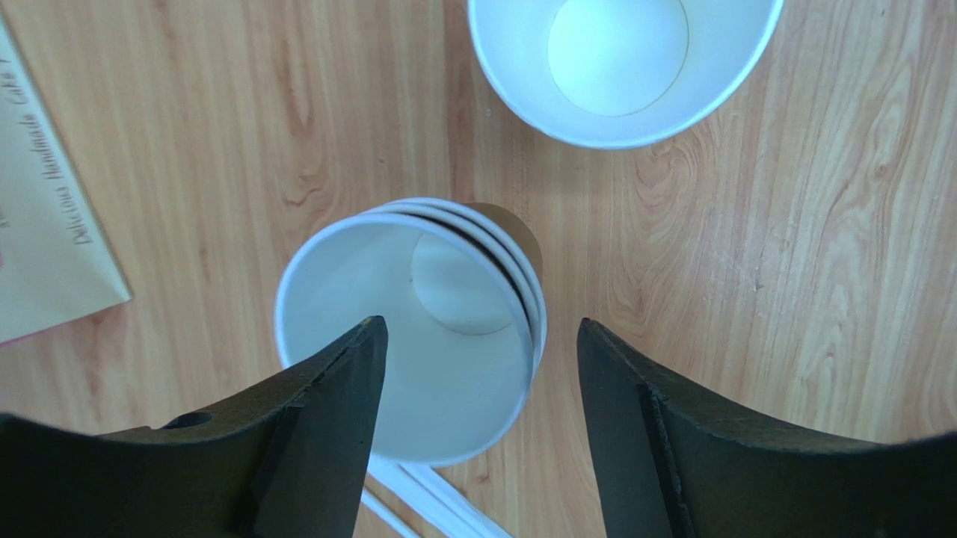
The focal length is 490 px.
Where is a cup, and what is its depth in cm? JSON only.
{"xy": [609, 69], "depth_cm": 22.5}
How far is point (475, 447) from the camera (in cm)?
15.8
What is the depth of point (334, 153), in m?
0.27
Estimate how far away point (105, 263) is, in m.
0.33
